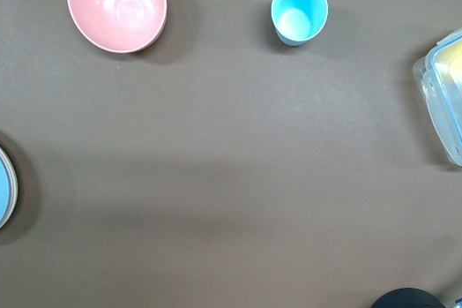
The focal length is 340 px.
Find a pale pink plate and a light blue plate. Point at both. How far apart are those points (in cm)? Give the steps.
Pale pink plate: pixel (121, 18), depth ≈ 51.7 cm
Light blue plate: pixel (3, 184), depth ≈ 54.3 cm
Offset across the image ≈ 32.3 cm
Depth offset = 54.3 - 51.7 = 2.6 cm
Total distance = √(offset across the image² + depth offset²) = √(32.3² + 2.6²) = 32.4 cm
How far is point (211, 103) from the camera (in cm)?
55.5
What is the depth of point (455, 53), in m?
0.488
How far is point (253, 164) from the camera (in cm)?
57.6
